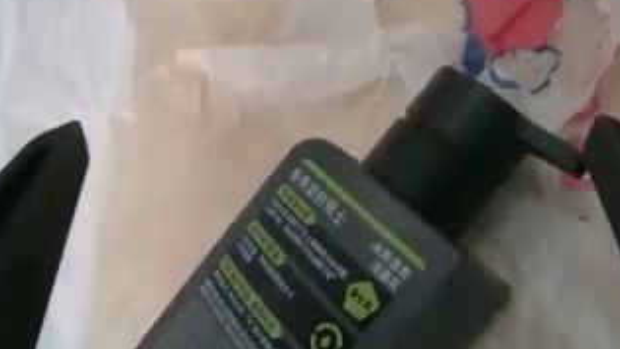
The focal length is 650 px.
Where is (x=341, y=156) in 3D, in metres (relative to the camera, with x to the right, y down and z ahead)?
(0.009, -0.005, 0.182)

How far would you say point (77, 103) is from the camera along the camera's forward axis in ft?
1.108

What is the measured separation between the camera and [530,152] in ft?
0.581

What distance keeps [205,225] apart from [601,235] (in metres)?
0.143

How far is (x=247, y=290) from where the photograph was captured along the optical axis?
0.178 m

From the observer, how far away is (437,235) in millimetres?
160

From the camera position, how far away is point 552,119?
0.190 meters

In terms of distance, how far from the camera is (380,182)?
0.176 meters

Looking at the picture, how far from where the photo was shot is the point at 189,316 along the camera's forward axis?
18.5 cm

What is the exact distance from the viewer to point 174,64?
12.09 inches

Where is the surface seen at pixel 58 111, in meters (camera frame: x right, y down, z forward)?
(-0.136, -0.034, 0.343)
